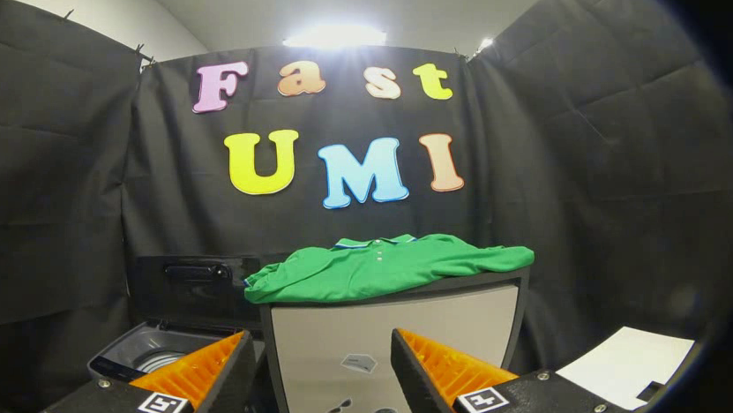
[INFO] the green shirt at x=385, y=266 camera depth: 41.8 centimetres
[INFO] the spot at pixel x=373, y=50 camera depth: 133.9 centimetres
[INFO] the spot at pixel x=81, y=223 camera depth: 65.2 centimetres
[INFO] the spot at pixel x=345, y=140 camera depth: 121.2 centimetres
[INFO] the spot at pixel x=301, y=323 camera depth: 35.1 centimetres
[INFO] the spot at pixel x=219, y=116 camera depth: 112.9 centimetres
